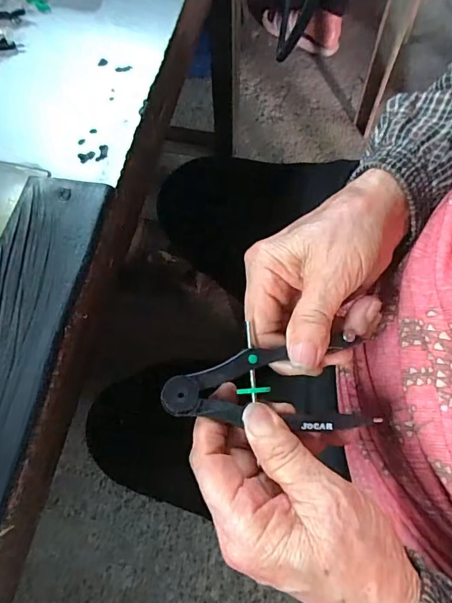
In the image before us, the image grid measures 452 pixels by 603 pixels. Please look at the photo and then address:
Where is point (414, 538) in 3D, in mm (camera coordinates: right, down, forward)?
(130, 161, 293)

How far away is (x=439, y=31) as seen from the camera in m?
1.251

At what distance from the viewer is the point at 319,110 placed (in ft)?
3.824

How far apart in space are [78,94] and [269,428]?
0.817 ft

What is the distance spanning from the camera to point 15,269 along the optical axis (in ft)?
0.730

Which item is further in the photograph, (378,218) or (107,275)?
(107,275)

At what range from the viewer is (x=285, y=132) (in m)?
1.135

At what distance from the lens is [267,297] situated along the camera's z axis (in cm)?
23.6

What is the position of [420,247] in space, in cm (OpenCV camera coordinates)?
(12.2, -3.4, 26.2)

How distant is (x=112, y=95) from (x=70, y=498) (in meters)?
0.738

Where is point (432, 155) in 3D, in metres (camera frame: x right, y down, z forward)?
(0.127, -0.090, 0.256)

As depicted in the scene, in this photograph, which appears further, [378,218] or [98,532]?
[98,532]

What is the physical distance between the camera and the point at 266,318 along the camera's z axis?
23.7 cm

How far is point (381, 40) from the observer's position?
92.7cm

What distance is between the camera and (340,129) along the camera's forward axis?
44.15 inches

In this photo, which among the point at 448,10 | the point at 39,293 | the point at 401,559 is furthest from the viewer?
the point at 448,10

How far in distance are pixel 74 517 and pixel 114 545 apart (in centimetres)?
8.7

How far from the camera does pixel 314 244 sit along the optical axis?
229 mm

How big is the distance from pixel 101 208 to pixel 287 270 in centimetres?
10.8

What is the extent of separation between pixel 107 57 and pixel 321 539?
1.060 feet

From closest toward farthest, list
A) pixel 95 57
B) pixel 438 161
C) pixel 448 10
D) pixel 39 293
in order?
1. pixel 39 293
2. pixel 438 161
3. pixel 95 57
4. pixel 448 10

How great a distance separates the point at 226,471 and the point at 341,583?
0.065 m
